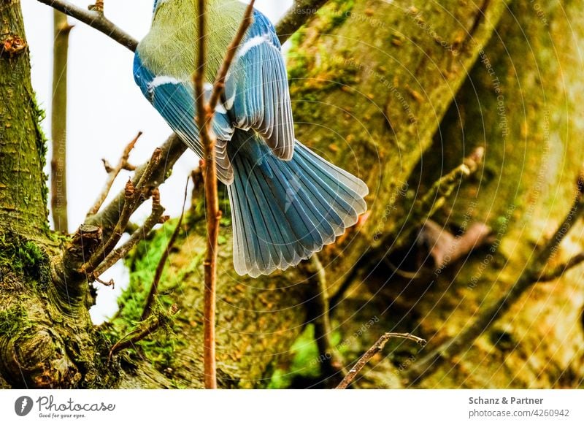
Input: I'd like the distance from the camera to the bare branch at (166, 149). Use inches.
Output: Somewhere near 13.8 inches.
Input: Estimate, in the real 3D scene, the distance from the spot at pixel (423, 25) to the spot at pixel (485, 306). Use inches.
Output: 4.8 inches or so.
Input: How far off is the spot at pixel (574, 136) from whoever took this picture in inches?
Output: The camera is 15.8 inches from the spot at pixel (574, 136).
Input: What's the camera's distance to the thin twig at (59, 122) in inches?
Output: Maybe 13.5 inches.
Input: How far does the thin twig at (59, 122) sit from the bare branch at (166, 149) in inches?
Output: About 1.6 inches, straight-line.
